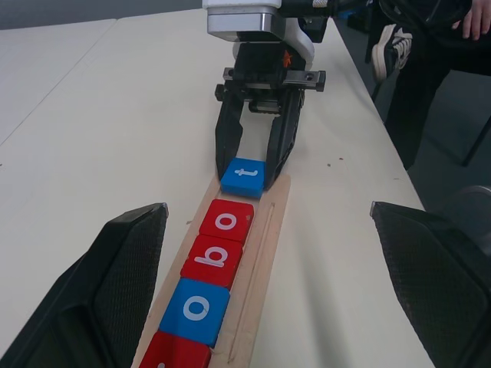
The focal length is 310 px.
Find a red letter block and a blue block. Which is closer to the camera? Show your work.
Red letter block: at (213, 258), depth ≈ 17.9 cm
Blue block: at (193, 316), depth ≈ 15.6 cm
Compare the depths: 15.6 < 17.9
Closer to the camera: blue block
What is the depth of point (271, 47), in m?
0.21
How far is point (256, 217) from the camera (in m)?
0.21
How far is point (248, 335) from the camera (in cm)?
15.6
